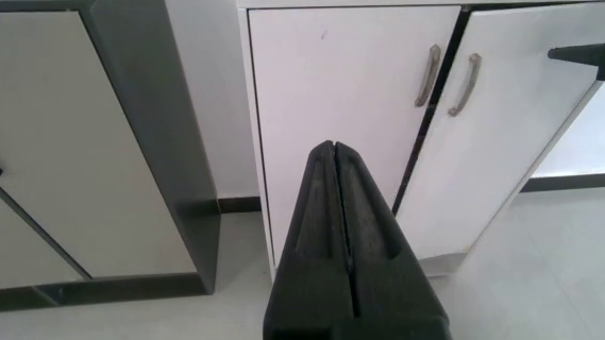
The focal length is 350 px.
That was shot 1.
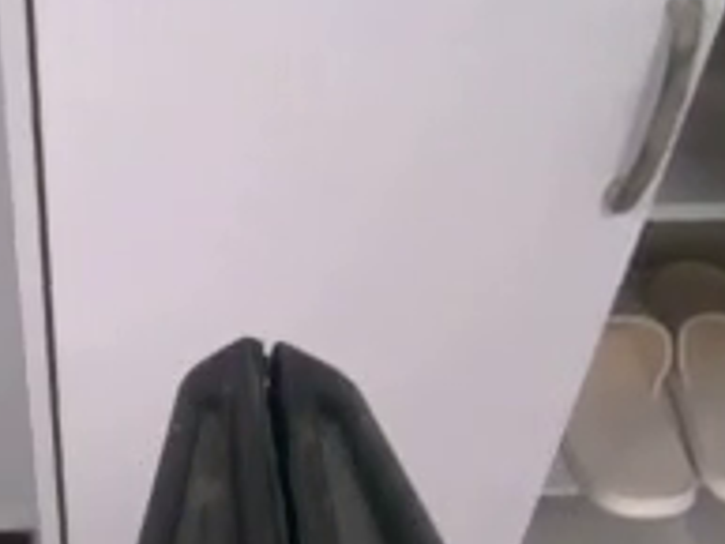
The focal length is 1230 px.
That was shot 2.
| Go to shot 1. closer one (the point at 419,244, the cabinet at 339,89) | The cabinet at 339,89 |
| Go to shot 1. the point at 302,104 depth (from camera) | 54.3 centimeters |
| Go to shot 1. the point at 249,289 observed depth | 108.8 centimeters |
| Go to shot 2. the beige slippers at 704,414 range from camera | 92.4 centimeters |
